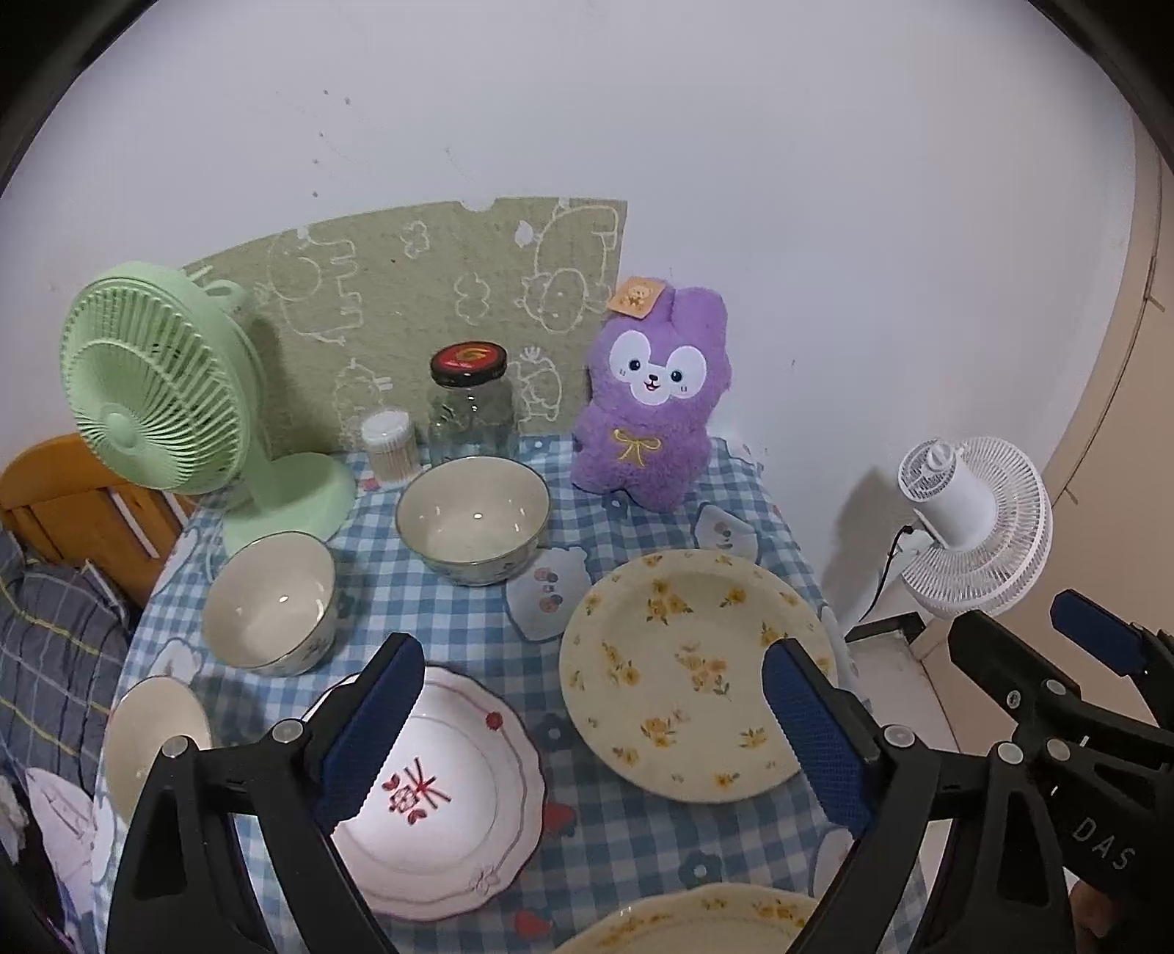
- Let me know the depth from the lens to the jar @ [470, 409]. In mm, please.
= 382
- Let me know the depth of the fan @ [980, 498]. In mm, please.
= 436
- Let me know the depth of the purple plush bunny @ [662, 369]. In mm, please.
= 388
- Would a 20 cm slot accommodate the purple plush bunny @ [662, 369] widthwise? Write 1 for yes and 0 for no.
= 1
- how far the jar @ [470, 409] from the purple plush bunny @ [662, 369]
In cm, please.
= 17.4
